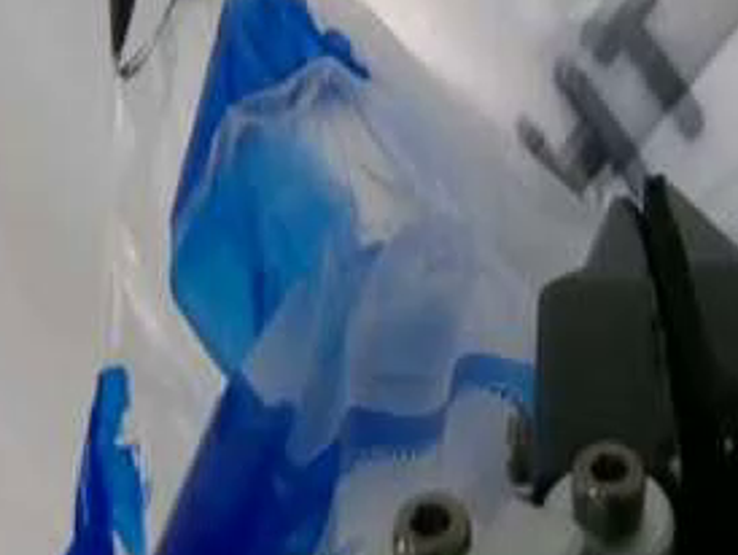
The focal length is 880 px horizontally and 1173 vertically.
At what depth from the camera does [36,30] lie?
43.0 cm

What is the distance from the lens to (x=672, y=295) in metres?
0.117

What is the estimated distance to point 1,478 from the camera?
692mm

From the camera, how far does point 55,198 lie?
1.580 ft

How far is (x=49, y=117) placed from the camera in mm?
453

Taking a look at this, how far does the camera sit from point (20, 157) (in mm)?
486

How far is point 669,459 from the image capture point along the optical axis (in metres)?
0.093
